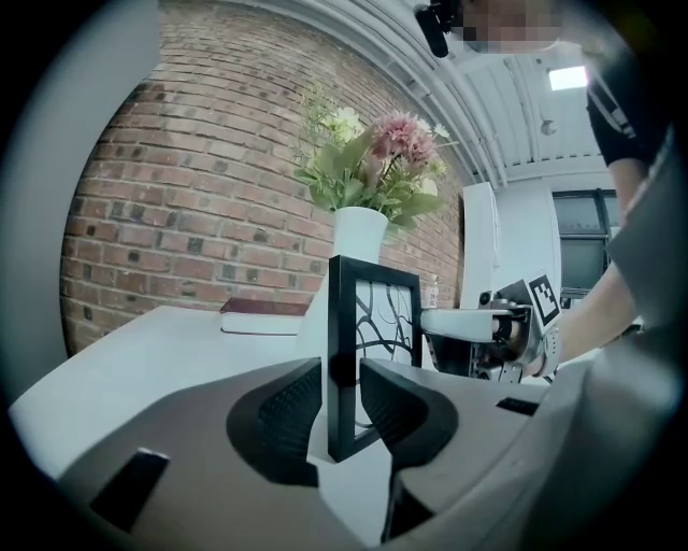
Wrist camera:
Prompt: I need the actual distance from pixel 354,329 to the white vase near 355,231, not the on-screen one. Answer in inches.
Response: 3.4 inches

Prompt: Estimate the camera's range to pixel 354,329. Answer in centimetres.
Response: 10.7 centimetres

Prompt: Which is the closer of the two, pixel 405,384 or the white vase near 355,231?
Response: Pixel 405,384

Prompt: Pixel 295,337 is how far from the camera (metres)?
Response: 0.327 metres

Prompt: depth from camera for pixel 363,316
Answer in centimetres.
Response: 11.9 centimetres

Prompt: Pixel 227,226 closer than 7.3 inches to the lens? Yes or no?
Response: No

